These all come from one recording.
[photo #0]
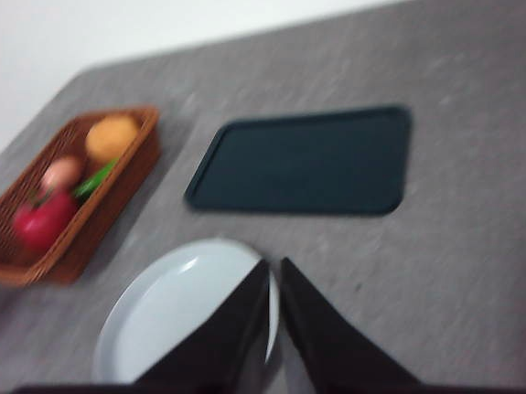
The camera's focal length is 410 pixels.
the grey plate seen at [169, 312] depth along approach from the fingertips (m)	0.229
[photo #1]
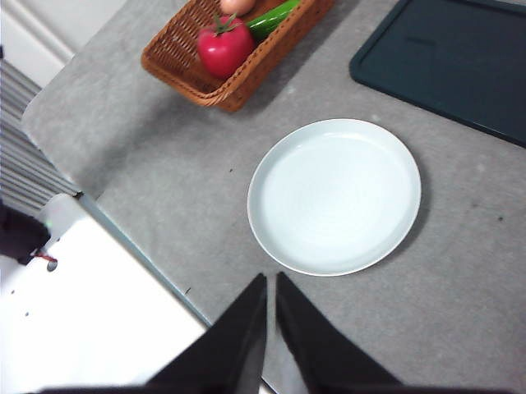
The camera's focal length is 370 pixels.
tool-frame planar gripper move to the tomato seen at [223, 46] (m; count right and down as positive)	[-0.057, -0.078]
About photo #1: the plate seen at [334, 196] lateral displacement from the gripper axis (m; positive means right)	0.071
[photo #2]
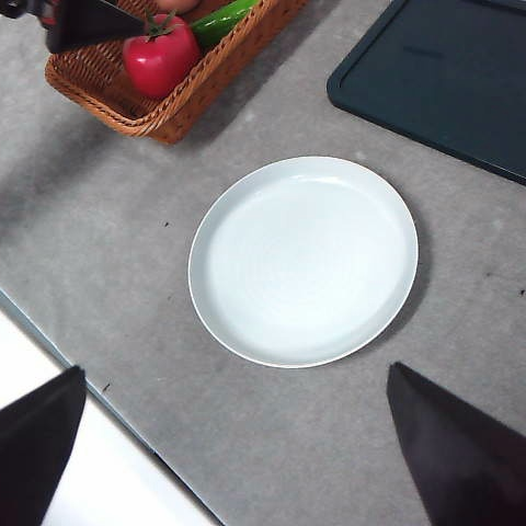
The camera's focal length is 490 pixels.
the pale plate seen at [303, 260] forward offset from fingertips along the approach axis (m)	0.274
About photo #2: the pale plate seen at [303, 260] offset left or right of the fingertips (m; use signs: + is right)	0.055
